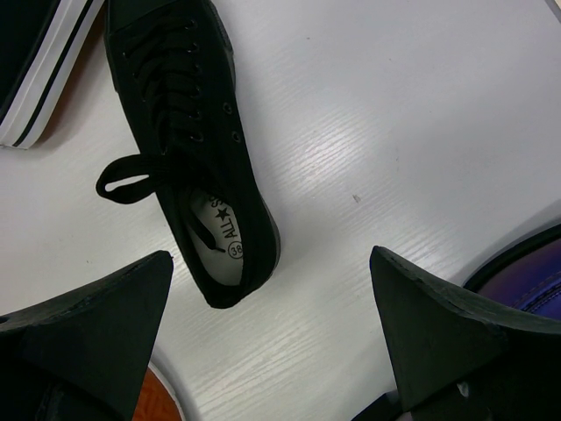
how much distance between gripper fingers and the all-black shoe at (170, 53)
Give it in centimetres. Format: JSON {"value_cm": 15.9}
